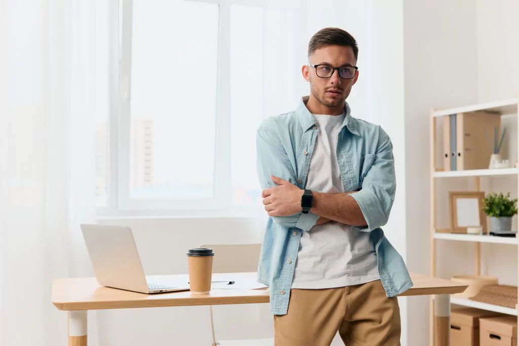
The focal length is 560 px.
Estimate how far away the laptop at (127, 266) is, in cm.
178.7
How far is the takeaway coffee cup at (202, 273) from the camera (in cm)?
177.6
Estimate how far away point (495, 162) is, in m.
3.002
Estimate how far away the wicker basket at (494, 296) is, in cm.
296.3
